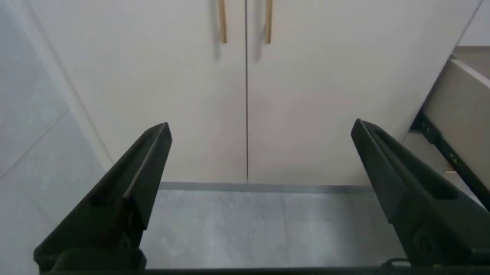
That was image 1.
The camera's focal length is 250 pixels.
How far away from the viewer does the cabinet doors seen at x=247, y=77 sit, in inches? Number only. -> 21.0
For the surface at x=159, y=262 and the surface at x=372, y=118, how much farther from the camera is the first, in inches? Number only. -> 4.8
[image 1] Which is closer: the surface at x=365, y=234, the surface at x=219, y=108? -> surface at x=219, y=108
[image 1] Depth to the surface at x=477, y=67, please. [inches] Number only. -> 20.2
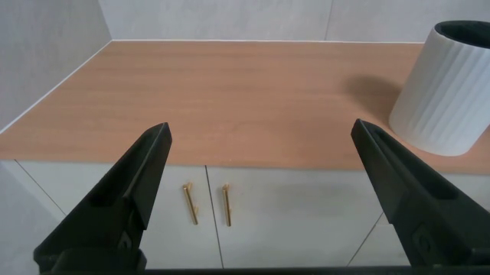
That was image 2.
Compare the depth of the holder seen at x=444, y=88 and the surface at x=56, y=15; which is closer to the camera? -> holder seen at x=444, y=88
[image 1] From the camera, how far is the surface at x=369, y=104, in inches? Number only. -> 22.8
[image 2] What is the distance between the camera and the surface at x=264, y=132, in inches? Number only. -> 19.8
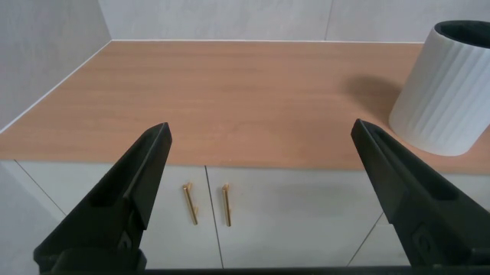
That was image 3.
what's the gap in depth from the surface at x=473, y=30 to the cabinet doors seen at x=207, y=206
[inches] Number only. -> 6.1
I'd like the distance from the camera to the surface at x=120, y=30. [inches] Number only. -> 34.2
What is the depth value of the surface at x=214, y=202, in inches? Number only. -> 21.8
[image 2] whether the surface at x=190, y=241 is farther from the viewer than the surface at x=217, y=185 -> Yes.
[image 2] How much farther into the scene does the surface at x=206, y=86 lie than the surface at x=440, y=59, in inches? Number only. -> 9.7
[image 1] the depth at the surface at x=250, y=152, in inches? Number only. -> 27.6
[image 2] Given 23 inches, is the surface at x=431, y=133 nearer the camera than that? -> Yes.
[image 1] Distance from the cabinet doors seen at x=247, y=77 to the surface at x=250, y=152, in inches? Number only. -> 9.3
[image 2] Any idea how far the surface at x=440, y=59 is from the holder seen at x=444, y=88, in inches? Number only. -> 1.8
